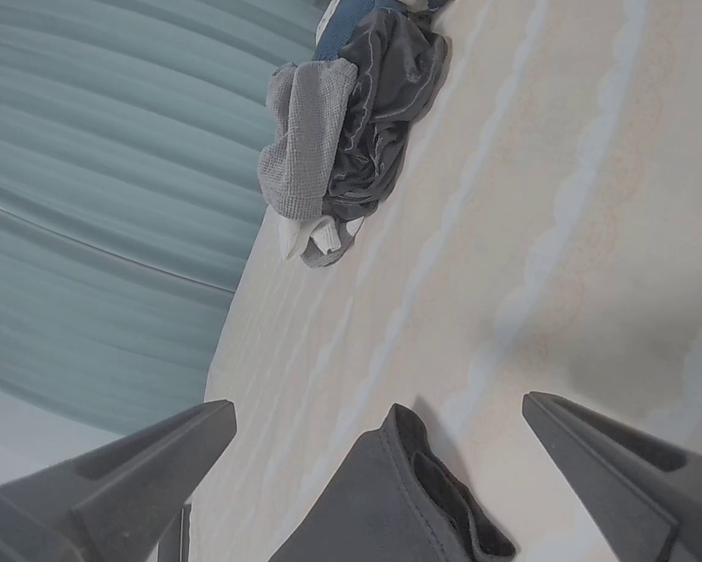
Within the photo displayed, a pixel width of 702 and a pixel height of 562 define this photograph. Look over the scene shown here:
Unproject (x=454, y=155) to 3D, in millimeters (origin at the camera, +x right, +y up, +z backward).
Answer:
(71, 85, -199)

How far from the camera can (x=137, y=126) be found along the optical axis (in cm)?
123.0

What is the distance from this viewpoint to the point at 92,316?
63.86 inches

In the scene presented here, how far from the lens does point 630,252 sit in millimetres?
87

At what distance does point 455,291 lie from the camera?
6.60 inches

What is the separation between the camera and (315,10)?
3.827 feet

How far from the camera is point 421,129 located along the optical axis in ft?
0.828

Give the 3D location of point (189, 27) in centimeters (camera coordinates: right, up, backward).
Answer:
(-75.0, 110.8, -107.2)

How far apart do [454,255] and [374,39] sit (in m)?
0.207

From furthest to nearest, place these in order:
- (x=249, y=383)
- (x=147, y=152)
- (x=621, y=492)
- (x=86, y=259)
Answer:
1. (x=86, y=259)
2. (x=147, y=152)
3. (x=249, y=383)
4. (x=621, y=492)

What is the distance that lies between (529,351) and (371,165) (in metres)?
0.216

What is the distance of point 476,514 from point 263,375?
1.411 ft

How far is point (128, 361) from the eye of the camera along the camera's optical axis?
183.3 cm

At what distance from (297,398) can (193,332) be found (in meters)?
1.788

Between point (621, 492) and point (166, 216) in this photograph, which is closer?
point (621, 492)

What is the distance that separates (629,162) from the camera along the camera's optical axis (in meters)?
0.091

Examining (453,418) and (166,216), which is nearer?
(453,418)

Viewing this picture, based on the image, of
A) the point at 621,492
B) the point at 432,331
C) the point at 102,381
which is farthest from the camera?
the point at 102,381

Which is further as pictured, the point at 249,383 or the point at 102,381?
the point at 102,381

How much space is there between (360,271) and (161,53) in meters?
1.560

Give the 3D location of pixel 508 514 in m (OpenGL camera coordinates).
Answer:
(0.060, -0.094, -0.102)

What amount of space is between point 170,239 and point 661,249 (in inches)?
71.79

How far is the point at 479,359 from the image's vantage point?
5.57 inches
